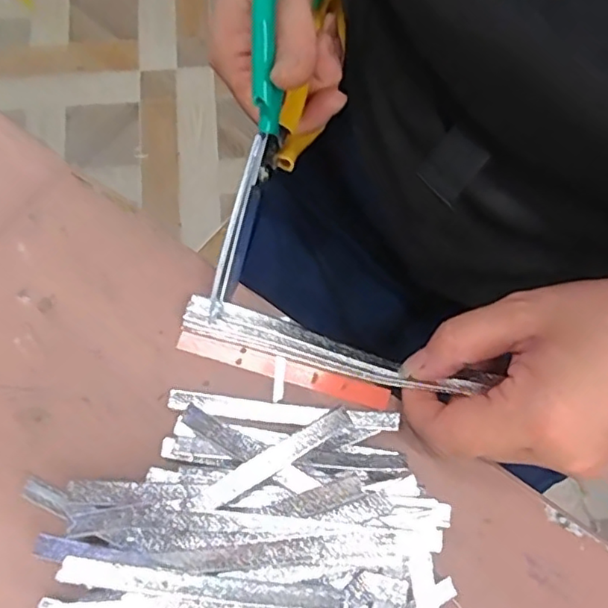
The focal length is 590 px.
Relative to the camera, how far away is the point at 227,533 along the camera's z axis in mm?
213

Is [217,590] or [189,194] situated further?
[189,194]

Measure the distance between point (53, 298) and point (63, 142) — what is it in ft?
3.284

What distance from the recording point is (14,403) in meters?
0.274

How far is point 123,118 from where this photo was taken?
118.9cm

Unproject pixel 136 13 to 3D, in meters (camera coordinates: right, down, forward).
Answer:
(-0.338, -0.596, 1.281)

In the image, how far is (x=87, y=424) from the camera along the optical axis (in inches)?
10.64

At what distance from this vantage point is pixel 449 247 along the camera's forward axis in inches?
14.03

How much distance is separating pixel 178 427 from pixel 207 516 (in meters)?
0.054

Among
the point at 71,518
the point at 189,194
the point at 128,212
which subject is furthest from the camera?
the point at 189,194

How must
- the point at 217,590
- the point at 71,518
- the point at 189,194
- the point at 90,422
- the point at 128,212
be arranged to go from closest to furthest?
the point at 217,590, the point at 71,518, the point at 90,422, the point at 128,212, the point at 189,194

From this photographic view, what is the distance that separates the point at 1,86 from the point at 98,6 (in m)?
0.259

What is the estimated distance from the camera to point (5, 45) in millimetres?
1281

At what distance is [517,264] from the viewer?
33.2 centimetres

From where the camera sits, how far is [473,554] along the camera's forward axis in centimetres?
24.3

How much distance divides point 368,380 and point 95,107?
3.628 ft

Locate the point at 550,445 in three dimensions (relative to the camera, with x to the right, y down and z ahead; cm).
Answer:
(9.2, 5.3, 20.9)

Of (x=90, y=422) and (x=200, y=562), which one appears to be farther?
(x=90, y=422)

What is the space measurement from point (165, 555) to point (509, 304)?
165 mm

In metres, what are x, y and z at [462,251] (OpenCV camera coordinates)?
(0.097, -0.031, 0.352)

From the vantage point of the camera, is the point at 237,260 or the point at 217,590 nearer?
the point at 217,590

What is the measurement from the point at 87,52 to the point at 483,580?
1.290 metres

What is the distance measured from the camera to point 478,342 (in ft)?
0.784
